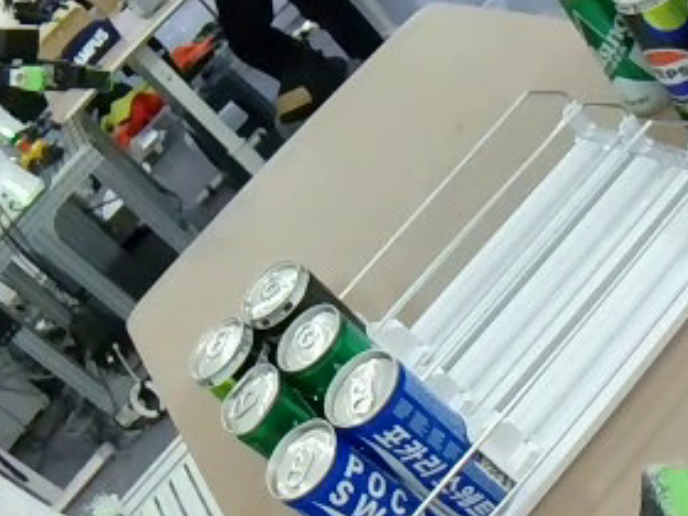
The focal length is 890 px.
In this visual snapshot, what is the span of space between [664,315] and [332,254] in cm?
41.3

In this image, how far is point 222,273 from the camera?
1.05m

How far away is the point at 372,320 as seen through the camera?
799 millimetres

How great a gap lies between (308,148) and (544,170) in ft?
1.37

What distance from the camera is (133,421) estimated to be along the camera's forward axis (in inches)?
115.45

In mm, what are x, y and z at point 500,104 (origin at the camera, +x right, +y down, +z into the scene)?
(158, -158, 895)

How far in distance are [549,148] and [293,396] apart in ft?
1.19

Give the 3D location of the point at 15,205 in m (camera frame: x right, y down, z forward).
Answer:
(-0.982, -0.157, 2.544)

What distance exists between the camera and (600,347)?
0.59 m

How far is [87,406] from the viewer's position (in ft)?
10.77

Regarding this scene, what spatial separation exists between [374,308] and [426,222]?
0.328ft

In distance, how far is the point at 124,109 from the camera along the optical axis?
4177mm

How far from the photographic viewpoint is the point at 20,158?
2.77 metres

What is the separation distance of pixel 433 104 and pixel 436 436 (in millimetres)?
556

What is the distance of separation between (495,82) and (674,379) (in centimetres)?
47.4

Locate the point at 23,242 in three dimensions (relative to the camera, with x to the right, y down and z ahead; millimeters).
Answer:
(-978, -49, 2600)

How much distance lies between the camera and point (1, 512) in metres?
0.95

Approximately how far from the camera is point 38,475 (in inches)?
117.11
